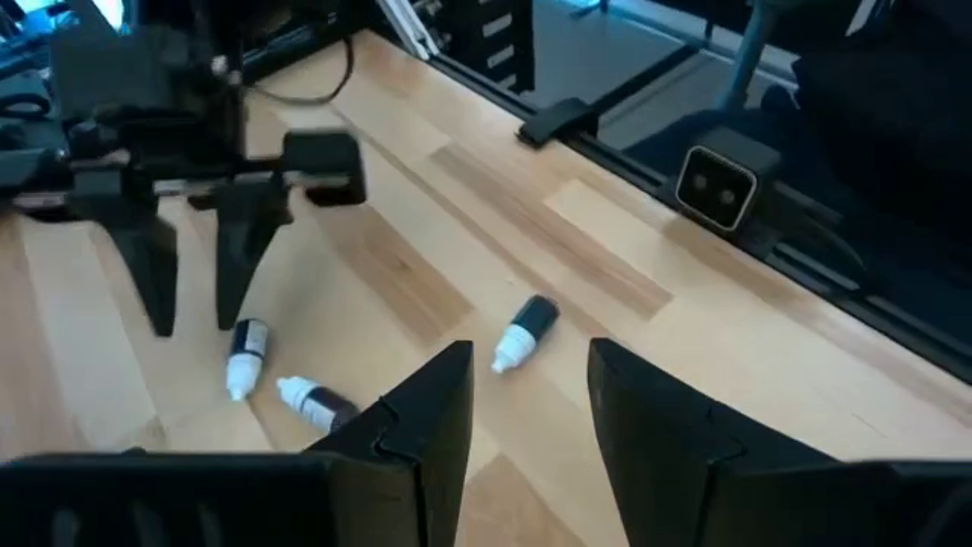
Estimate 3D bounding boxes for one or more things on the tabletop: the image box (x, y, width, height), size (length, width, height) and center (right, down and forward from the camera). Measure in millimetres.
1. small black and white bottle: [492, 295, 67, 79], [47, 17, 18], [22, 35, 266] mm

